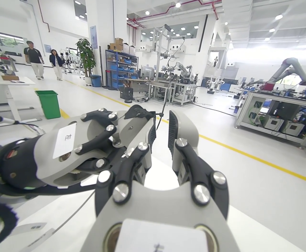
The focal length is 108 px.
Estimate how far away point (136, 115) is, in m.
0.112
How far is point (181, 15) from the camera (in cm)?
543.0
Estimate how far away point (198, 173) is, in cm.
6.6
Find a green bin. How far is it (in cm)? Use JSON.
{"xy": [48, 104], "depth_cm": 184.2}
